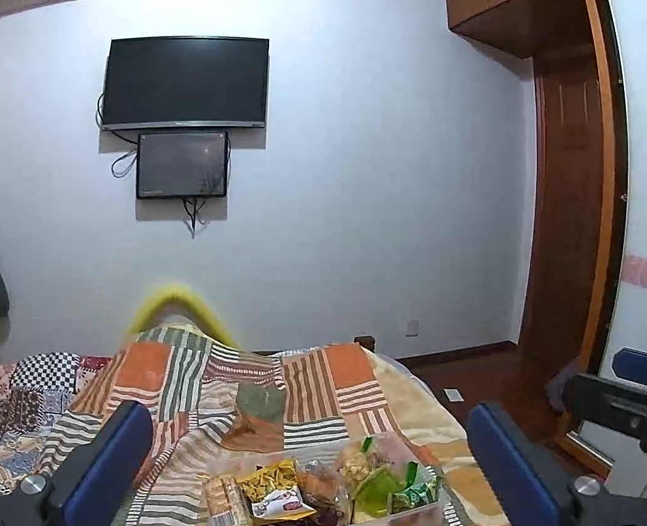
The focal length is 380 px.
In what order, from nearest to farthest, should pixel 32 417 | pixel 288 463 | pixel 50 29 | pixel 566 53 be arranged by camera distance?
pixel 288 463, pixel 32 417, pixel 50 29, pixel 566 53

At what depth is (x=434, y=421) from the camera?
0.714 m

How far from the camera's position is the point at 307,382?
0.874 metres

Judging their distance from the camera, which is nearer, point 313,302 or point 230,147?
point 230,147

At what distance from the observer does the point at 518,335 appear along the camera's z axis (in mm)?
2338

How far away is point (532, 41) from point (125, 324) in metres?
2.752

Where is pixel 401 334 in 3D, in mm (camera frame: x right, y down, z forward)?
(446, 399, 2111)

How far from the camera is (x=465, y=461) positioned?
47.6 centimetres

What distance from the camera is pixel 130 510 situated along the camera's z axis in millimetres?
377

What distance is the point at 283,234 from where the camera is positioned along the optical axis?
1.785 m

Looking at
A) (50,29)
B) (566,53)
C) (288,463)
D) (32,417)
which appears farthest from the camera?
(566,53)

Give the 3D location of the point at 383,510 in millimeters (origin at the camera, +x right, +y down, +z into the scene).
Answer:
(70, 277, 361)

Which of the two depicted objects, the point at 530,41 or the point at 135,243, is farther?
the point at 530,41

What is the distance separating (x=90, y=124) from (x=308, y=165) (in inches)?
41.15

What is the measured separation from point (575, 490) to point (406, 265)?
201.0cm

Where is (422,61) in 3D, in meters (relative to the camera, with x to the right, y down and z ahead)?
(0.556, -1.132, 1.879)

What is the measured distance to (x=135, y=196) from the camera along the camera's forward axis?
1.531 meters

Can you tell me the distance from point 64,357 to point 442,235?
75.05 inches

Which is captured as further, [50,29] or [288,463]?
[50,29]

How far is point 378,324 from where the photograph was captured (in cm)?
204.7

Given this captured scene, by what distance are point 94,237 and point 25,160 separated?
0.526m

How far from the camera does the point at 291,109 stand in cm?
170.0

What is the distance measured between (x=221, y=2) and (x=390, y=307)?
1.816 metres
